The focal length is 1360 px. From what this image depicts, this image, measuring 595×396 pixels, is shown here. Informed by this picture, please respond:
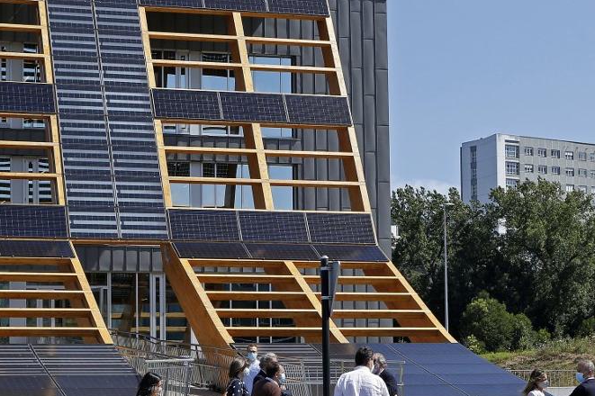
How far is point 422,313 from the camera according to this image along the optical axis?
109 feet

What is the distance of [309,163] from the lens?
3964 cm

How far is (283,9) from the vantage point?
3955 centimetres

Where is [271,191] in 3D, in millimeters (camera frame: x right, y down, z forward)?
(-722, -185, 37732)

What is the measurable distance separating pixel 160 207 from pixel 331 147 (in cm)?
666

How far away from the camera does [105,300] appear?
124 feet

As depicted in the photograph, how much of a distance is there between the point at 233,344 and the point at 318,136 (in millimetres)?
11050

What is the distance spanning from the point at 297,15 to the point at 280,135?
3.48 meters

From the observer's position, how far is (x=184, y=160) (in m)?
39.2

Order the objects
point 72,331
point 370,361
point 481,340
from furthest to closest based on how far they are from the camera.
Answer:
point 481,340, point 72,331, point 370,361

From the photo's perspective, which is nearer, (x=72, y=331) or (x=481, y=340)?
(x=72, y=331)

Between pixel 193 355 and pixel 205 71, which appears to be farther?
pixel 205 71

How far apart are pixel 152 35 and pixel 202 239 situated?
697 centimetres

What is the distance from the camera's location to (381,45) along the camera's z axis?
4120 centimetres

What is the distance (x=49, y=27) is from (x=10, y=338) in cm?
955

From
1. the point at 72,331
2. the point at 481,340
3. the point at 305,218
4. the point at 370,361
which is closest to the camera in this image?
the point at 370,361

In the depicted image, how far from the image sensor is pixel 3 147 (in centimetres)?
3558

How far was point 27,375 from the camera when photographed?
2676 cm

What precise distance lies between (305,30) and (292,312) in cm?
1161

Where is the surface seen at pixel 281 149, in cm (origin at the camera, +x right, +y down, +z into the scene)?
(-46, -137, 3900)

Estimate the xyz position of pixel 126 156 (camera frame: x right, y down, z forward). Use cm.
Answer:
(-451, -110, 3603)

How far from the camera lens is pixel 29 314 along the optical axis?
29697mm

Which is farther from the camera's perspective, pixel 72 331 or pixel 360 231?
pixel 360 231
